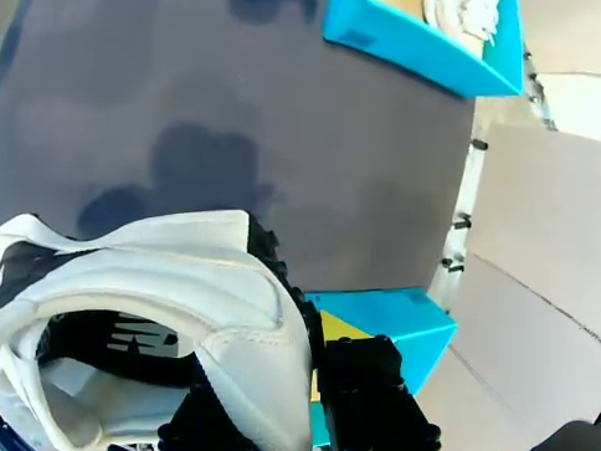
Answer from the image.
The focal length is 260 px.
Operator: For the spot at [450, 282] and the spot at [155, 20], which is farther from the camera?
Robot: the spot at [450, 282]
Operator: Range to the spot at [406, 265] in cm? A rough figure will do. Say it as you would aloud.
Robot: forty-eight centimetres
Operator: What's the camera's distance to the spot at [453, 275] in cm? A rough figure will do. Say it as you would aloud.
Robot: one hundred fifty-seven centimetres
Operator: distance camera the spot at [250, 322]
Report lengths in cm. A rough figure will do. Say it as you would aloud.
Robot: eight centimetres
